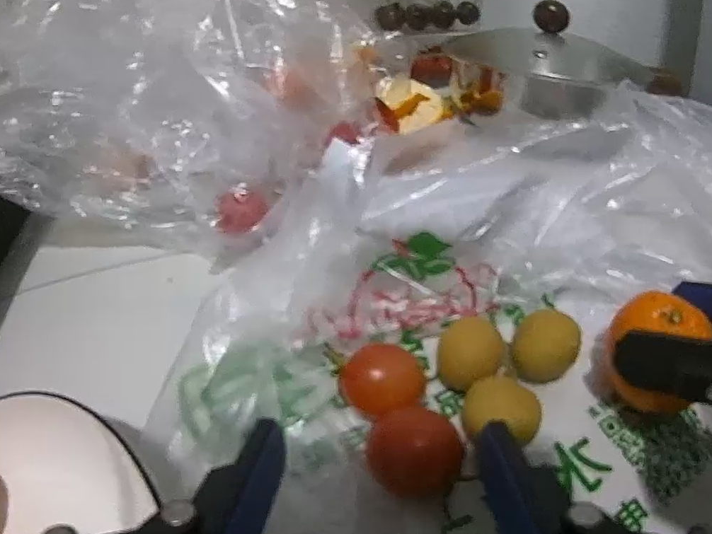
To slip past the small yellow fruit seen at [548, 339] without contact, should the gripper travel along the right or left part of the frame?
left
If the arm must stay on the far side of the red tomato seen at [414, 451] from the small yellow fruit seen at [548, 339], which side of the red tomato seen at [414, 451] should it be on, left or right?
left
